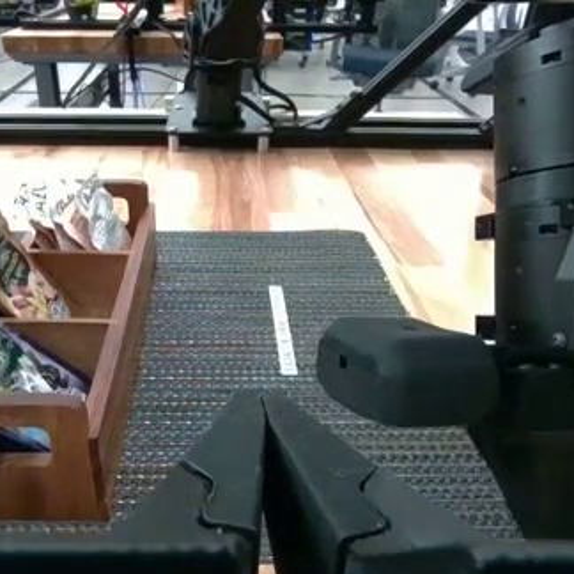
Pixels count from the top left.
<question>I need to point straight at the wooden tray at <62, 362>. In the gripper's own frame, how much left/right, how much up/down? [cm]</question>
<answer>It's 9.4 centimeters left and 6.9 centimeters down in the gripper's frame.</answer>
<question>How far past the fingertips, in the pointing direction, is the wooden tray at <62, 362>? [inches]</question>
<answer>7.3 inches or so.</answer>
